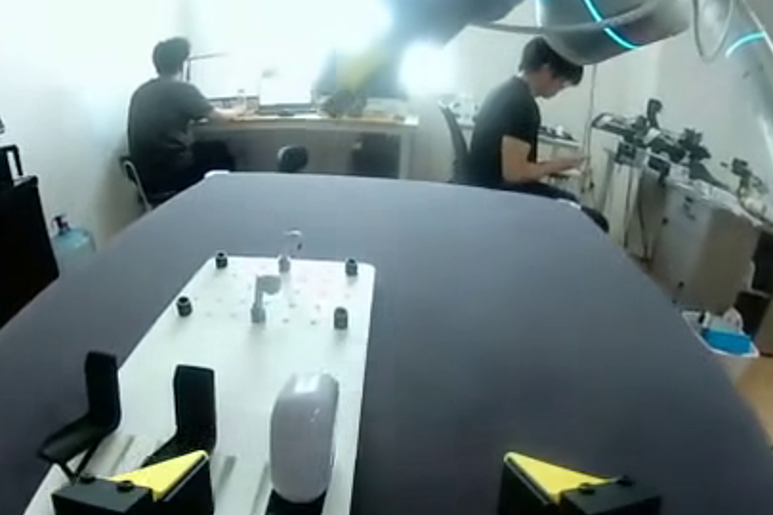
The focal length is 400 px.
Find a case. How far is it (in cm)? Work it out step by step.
Position in the image: (304, 437)
Edge pixels: (270, 457), (333, 461)
Size in pixels = sqrt((333 - 270)**2 + (461 - 457)**2) = 63 px
Real size ~ 2.3 cm
Depth = focal length * real size / size in pixels = 400 * 2.3 / 63 = 14.6 cm
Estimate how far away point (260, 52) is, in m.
2.212
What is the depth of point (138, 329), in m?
0.276
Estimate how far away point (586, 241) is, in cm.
47.7
